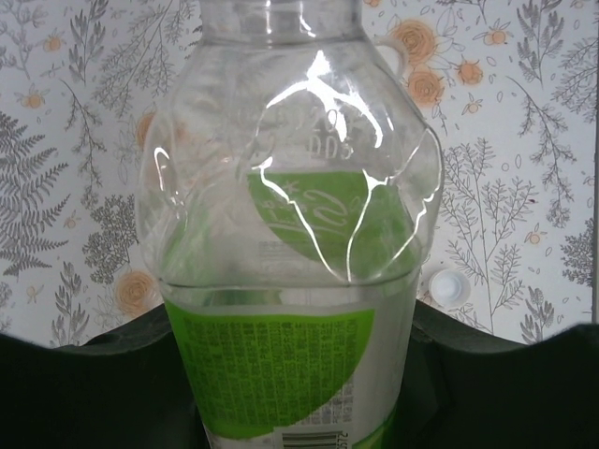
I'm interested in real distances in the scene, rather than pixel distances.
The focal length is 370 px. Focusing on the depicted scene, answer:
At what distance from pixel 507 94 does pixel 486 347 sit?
30.2 cm

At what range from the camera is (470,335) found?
0.078 metres

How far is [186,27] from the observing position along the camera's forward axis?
336 millimetres

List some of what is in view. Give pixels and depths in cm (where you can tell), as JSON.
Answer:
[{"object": "loose white cap", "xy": [447, 287], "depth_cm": 29.9}, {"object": "rounder green-tinted bottle", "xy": [285, 234]}]

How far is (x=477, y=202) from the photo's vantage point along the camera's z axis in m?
0.300

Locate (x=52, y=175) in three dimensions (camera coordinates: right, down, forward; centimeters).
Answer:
(-22.9, -4.7, 34.2)

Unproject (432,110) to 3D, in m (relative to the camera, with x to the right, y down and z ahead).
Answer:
(0.116, -0.097, 0.308)

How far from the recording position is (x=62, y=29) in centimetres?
34.9

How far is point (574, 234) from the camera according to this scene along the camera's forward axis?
29.1 centimetres

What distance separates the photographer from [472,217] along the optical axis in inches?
11.81

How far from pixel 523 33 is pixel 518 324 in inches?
9.48

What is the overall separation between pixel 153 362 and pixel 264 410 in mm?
24

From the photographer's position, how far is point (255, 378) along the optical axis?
0.069 metres

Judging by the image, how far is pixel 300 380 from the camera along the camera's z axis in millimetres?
69

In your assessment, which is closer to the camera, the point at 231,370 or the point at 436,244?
the point at 231,370

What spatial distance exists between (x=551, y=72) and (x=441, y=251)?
0.569 feet

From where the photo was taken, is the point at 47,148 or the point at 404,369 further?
the point at 47,148

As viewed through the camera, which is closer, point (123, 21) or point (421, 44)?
point (421, 44)
